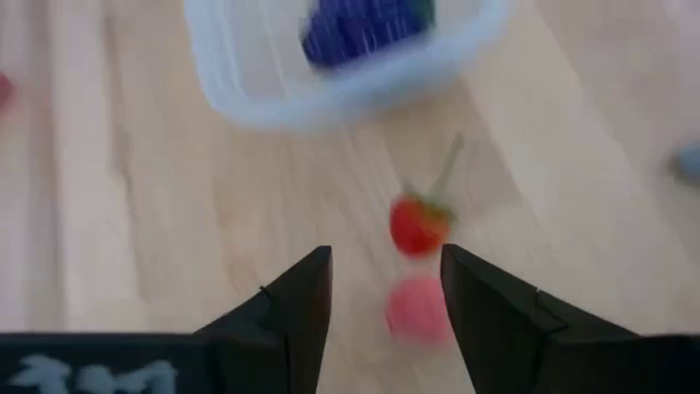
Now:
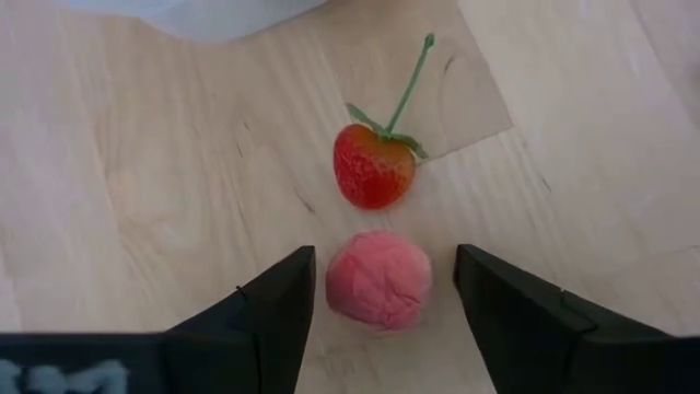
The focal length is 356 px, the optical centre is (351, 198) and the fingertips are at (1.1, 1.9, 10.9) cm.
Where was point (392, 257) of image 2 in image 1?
[429, 294]
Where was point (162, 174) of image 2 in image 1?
[261, 227]
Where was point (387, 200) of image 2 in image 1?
[428, 252]
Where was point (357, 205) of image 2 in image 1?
[405, 254]
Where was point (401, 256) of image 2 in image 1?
[436, 293]
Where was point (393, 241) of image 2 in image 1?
[432, 280]
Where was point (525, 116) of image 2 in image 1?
[533, 198]
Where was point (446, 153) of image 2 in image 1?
[473, 220]
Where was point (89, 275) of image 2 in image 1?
[201, 299]
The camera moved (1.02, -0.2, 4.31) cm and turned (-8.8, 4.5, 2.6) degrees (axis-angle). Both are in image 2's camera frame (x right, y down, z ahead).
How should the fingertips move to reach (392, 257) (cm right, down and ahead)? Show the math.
Same point in image 1: (429, 294)
Lens distortion: small
With the camera's turn undone = (429, 294) rotated by (8.8, -4.5, -2.6) degrees = (401, 233)
Shift in y = 233 - 257 = -24 px
Pixels from centre = 233 - 198 = 35 px
Depth = (focal length * move down - pixels from centre * move ahead) / shift = (356 * (-0.2) - 35 * 4.31) / (-24) = (-71.2 - 150.85) / (-24) = -222.05 / (-24) = 9.3 cm
Right of the camera = (x - centre x) * depth / focal length = (392 - 351) * 9.3 / 356 = 1.1 cm
Down from the camera = (y - centre y) * depth / focal length = (257 - 198) * 9.3 / 356 = 1.5 cm
Offset = (right, down, depth) - fingertips = (1.1, 1.5, 9.3) - (1.1, 1.9, 10.9) = (0.0, -0.4, -1.6) cm
Would closing now pinch that exact spot? yes
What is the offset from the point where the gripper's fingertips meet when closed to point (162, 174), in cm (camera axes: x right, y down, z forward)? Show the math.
Same point in image 1: (261, 227)
Lens distortion: small
With the camera's turn undone = (261, 227) rotated by (8.8, -4.5, -2.6) degrees = (231, 177)
Shift in x = 231 - 162 = 69 px
Pixels from centre = 231 - 351 = -120 px
Depth = (focal length * move right - pixels from centre * move ahead) / shift = (356 * 1.02 - (-120) * 4.31) / 69 = (363.12 - (-517.2)) / 69 = 880.32 / 69 = 12.8 cm
Right of the camera = (x - centre x) * depth / focal length = (162 - 351) * 12.8 / 356 = -6.8 cm
Down from the camera = (y - centre y) * depth / focal length = (174 - 198) * 12.8 / 356 = -0.9 cm
Offset = (right, down, depth) - fingertips = (-6.8, -0.9, 12.8) - (1.1, 1.9, 10.9) = (-7.9, -2.8, 1.9) cm
Would closing now pinch that exact spot? no
